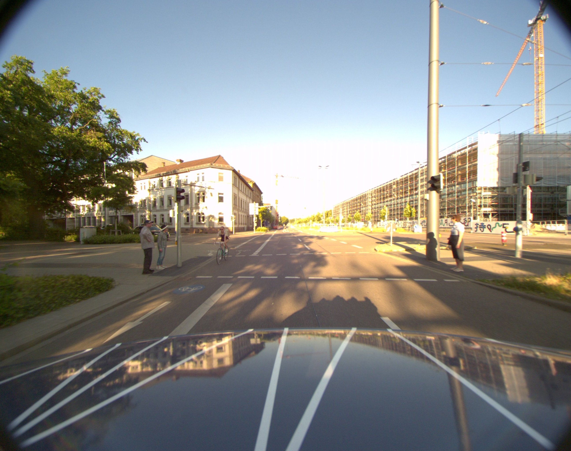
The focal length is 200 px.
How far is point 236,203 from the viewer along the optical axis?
4088 centimetres

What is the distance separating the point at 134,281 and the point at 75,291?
1975 millimetres

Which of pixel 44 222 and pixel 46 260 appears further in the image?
pixel 44 222

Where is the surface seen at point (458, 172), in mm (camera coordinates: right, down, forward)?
(45101, -14389, 52489)

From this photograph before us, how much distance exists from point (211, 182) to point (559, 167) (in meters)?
75.1

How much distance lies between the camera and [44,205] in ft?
79.8

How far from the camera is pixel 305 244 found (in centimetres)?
1624

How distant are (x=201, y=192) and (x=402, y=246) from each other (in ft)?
113

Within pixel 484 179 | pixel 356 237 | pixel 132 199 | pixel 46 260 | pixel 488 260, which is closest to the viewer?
pixel 488 260

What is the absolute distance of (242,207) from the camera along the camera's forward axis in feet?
154

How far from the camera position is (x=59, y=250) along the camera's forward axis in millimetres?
13015

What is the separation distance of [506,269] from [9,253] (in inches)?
933

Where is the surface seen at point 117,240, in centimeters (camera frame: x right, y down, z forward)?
(-1397, 105, 1655)

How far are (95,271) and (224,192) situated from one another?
30950mm

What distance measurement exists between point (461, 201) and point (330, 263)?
200ft

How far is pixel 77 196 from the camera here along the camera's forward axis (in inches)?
1013

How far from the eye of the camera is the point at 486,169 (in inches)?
1770

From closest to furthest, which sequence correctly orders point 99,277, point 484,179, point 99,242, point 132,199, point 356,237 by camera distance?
point 99,277 < point 99,242 < point 132,199 < point 356,237 < point 484,179

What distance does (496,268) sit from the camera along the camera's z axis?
21.4 ft

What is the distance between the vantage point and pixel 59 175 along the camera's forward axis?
2115 centimetres

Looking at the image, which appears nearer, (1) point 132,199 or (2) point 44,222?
(1) point 132,199

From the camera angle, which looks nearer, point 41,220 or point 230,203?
point 41,220

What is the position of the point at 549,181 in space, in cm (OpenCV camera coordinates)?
(5885, -1036, 4493)
